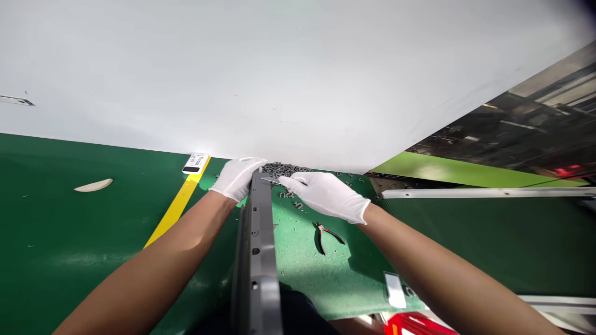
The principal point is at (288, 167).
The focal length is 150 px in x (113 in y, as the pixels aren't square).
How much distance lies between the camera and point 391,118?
571mm

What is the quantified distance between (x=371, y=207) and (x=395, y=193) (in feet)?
2.09

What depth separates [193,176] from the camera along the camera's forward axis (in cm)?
64.6

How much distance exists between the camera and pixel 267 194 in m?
0.26

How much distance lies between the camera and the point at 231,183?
258 mm

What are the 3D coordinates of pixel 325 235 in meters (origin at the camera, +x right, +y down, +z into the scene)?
(0.153, 0.372, 0.614)

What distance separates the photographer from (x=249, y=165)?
27.9cm

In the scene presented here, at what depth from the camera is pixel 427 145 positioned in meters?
1.53

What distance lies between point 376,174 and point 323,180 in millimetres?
1849

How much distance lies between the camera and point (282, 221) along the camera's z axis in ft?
1.99

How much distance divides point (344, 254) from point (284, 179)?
58.6 centimetres

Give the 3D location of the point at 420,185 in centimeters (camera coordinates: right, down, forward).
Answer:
(220.1, 37.0, 248.6)

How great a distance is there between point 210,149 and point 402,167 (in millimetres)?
1680

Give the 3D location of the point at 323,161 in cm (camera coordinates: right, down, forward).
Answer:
(19.6, -5.0, 83.6)

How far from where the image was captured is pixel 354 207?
199 millimetres

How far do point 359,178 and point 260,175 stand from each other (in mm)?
795

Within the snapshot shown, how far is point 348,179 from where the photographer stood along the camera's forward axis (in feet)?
2.91

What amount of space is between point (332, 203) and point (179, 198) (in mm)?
622
